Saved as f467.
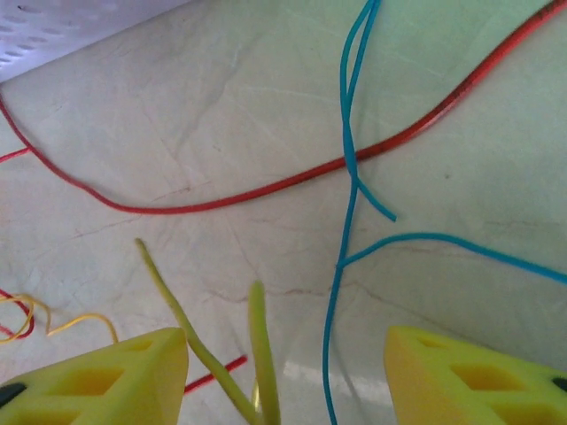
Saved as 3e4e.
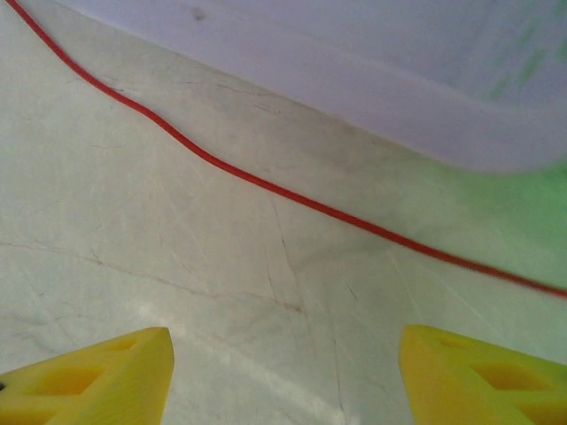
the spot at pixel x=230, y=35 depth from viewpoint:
0.141 m.
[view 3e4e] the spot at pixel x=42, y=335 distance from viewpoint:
0.173 m.
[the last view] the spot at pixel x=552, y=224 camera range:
0.120 m.
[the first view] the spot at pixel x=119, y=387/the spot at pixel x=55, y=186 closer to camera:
The spot at pixel x=119, y=387.
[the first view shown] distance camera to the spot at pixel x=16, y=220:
0.253 m.
